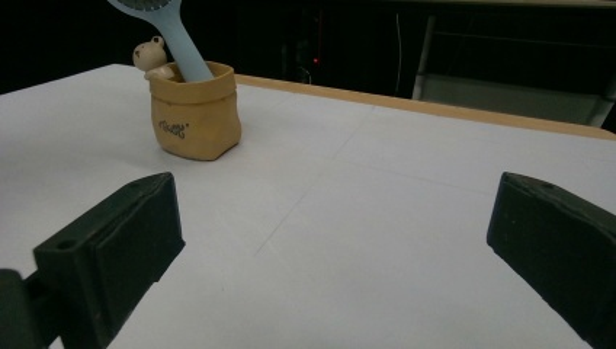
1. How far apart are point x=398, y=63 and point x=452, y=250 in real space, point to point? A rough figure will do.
1.60 m
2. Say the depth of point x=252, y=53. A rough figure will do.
1.47 m
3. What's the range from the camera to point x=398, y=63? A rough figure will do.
1.63 m
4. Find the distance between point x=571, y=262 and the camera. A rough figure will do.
0.07 m
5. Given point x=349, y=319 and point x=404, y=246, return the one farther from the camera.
Point x=404, y=246
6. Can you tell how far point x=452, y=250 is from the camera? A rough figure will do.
0.20 m
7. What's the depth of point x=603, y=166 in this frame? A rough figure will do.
0.29 m
